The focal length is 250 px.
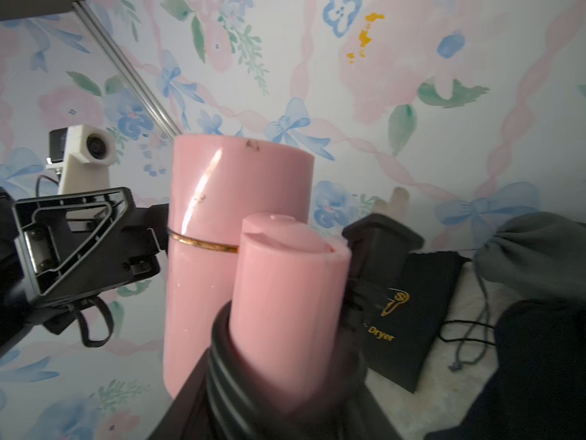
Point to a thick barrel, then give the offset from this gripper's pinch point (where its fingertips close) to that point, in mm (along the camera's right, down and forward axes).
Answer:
[239, 213], offset (-13, -53, -10)

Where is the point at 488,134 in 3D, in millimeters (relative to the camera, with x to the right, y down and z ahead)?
(276, -113, 368)

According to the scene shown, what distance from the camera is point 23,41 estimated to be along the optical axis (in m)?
0.581

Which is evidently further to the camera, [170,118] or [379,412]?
[170,118]

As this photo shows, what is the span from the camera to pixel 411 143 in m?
0.429

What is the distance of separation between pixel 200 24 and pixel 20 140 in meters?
0.510

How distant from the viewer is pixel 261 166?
8.4 cm

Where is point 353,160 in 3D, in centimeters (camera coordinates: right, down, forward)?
(12.0, -11.2, 50.9)

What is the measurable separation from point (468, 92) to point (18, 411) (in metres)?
1.063

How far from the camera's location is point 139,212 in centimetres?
22.1

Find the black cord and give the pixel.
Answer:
(232, 373)

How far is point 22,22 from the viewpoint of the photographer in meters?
0.583

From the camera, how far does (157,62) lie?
26.87 inches

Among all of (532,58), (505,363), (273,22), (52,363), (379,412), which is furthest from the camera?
(52,363)

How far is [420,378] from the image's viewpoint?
0.393 metres

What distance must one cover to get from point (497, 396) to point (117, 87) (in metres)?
1.030

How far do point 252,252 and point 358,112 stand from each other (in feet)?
1.457

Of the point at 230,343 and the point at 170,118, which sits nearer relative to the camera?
the point at 230,343

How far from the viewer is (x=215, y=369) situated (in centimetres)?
6.2
